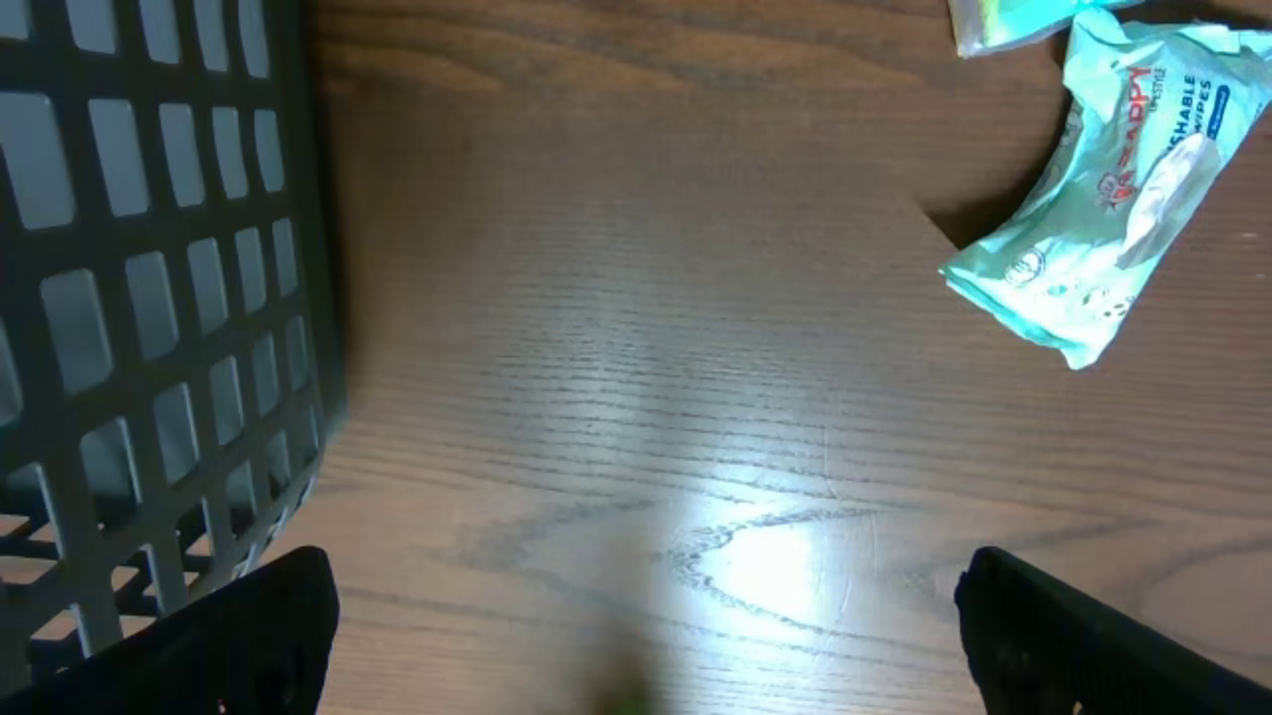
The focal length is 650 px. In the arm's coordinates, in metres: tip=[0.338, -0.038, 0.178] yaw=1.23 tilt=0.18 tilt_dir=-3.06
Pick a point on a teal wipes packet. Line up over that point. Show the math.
Teal wipes packet: pixel (1167, 82)
Where the gripper would land: (671, 309)
Offset right in the picture ~ 0.152 m
Offset up in the picture ~ 0.087 m
Picture right, in the arm's axes = (cos(yaw), sin(yaw)) = (cos(1.23), sin(1.23)) = (0.334, 0.942)
Picture up, in the arm's axes = (-sin(yaw), cos(yaw)) = (-0.942, 0.334)
Move = offset right * picture right + offset up * picture up = 0.152 * (0.334, 0.942) + 0.087 * (-0.942, 0.334) = (-0.031, 0.172) m
New position = tip + move = (0.338, -0.038) + (-0.031, 0.172) = (0.307, 0.134) m
Distance to move = sqrt((-0.031)**2 + 0.172**2) = 0.175 m
Lined up before the move (within 0.02 m)? 0.175 >= 0.02, so no
